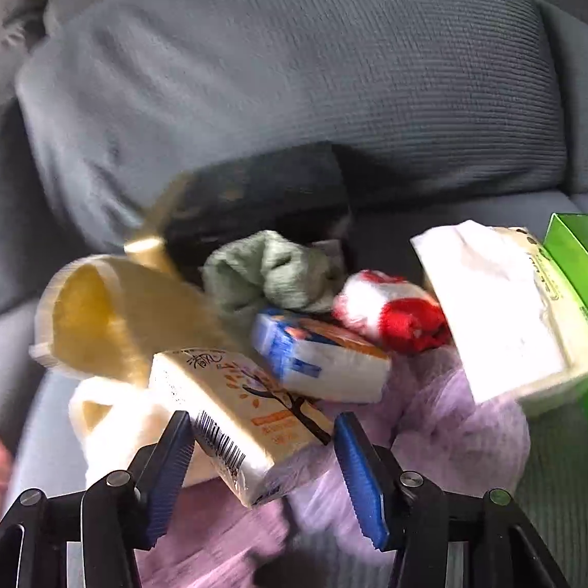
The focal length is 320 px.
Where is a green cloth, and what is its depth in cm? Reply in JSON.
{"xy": [272, 272], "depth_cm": 17.1}
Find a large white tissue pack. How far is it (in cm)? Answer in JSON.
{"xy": [509, 323], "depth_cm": 11.8}
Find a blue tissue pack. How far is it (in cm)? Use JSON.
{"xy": [318, 359], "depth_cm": 12.6}
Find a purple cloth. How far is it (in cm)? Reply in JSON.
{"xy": [463, 422], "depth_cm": 11.6}
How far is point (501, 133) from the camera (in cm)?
19.8
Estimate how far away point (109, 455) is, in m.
0.150
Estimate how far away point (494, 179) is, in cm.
23.7
